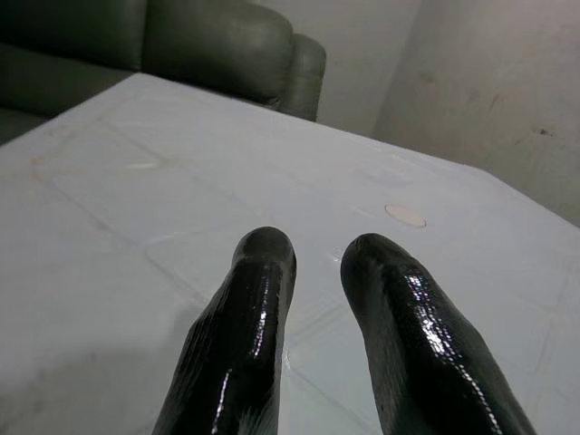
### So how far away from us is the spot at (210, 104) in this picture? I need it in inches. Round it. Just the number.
25

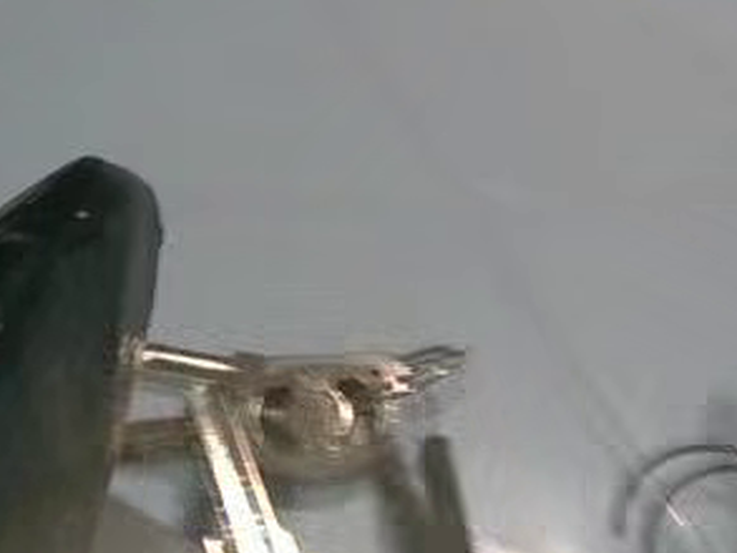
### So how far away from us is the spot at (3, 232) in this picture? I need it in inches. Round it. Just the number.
3

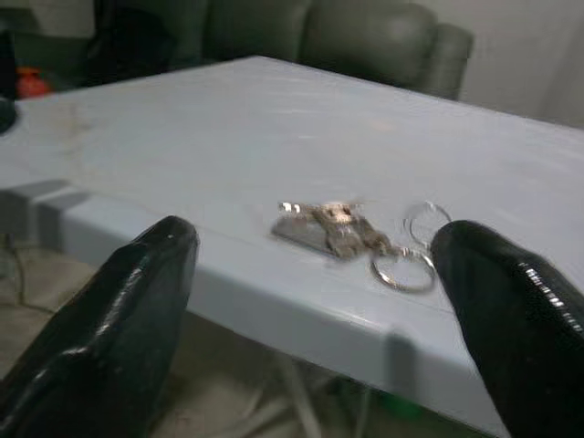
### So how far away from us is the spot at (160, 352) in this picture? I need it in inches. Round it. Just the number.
3

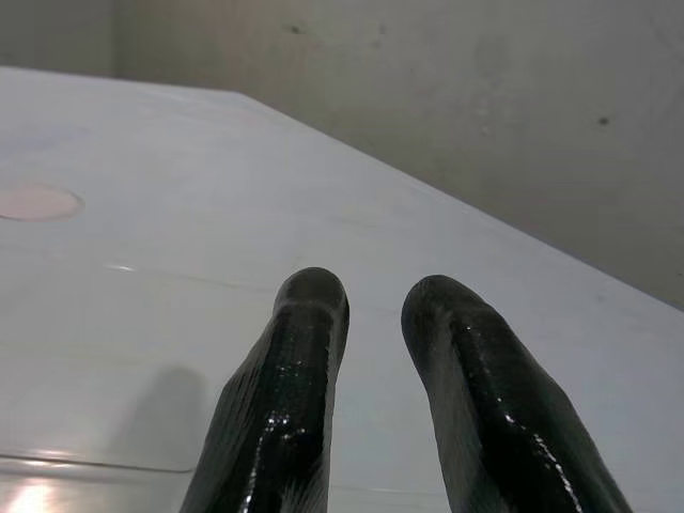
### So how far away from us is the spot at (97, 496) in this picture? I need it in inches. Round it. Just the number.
6

